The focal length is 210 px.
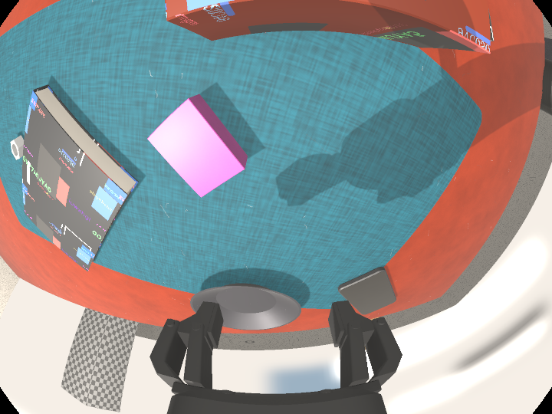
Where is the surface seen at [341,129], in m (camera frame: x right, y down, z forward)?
(0.046, -0.054, 0.133)

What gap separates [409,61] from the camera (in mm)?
98

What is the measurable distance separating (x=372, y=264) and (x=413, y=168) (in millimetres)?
134

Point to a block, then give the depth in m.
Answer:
[198, 146], 0.115 m

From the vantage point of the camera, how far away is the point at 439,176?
0.16 meters

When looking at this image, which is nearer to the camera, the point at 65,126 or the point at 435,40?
the point at 435,40

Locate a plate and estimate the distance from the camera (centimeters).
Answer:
[250,306], 27.8 centimeters

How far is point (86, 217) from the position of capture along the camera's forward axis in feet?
0.48

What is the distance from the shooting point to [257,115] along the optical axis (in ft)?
0.41

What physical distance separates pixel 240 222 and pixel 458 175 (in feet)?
0.76

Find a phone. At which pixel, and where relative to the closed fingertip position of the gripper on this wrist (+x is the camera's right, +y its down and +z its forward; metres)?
(369, 291), offset (0.138, 0.063, 0.155)

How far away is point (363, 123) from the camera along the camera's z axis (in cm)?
13.0

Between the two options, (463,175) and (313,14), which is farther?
(463,175)

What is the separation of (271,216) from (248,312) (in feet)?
0.65

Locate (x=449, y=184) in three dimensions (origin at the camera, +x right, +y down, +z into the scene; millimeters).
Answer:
(185, -24, 163)

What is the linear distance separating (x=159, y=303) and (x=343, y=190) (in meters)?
0.34

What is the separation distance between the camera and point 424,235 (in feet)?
0.69

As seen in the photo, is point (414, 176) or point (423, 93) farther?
point (414, 176)

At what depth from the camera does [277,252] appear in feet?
0.68

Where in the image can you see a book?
[70, 179]

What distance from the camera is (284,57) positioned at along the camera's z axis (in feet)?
0.34
